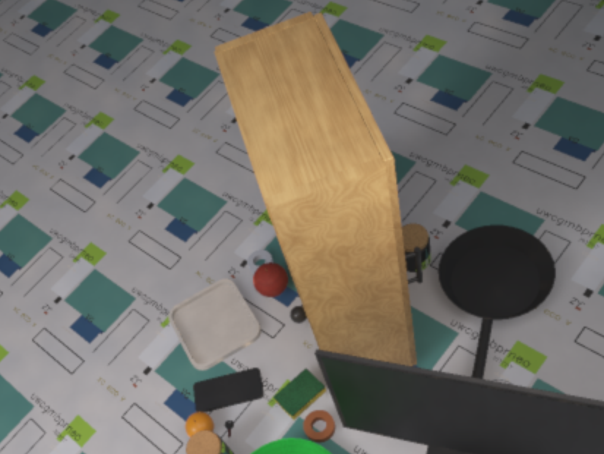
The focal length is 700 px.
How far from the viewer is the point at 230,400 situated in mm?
1487

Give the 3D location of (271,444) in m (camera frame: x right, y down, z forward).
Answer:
(-0.062, 0.438, 1.376)

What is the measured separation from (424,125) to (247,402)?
85.4 centimetres

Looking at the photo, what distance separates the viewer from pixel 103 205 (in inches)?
75.27

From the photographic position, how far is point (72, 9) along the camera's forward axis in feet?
8.15

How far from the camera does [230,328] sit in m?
1.60

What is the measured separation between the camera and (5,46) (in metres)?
2.44

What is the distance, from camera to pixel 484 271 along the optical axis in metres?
1.56

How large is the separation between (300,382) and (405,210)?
0.51 meters

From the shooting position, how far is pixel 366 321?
124.8 centimetres

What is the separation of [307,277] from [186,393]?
0.59 m

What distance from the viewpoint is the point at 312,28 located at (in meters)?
1.14

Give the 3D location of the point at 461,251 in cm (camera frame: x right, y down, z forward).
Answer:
(35.7, 5.7, 159.3)

